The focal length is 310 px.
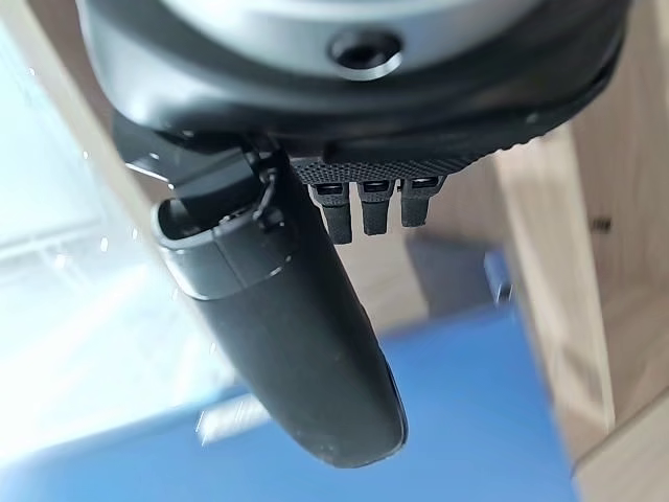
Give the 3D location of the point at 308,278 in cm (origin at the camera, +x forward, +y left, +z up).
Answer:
(6.5, 0.5, -0.4)

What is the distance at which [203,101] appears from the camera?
0.050m

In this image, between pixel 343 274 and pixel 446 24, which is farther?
pixel 343 274

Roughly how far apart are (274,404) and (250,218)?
0.158ft

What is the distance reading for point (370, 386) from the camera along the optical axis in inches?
3.16

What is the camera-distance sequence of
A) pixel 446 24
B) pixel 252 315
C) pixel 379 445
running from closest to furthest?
pixel 446 24, pixel 252 315, pixel 379 445

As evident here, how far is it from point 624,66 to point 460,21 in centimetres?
68.9

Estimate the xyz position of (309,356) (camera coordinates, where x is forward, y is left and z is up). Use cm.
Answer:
(7.1, 0.5, -2.1)

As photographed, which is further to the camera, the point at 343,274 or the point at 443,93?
the point at 343,274

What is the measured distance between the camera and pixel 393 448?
0.092 metres

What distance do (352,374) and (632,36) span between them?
696mm

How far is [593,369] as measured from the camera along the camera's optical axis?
0.425 meters

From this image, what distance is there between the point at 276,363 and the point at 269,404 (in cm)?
1.6

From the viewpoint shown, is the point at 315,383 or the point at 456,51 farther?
the point at 315,383

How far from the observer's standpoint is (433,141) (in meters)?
0.059

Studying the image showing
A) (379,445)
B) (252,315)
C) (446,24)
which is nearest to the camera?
(446,24)

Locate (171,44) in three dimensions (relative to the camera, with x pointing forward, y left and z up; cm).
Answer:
(4.5, 2.3, 3.1)

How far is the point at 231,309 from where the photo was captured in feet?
0.213

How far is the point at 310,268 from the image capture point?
0.215 feet

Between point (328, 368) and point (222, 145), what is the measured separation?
0.052 meters

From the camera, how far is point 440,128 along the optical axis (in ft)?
0.182

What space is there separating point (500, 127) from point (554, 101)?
0.010 metres

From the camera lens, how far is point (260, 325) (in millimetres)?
66
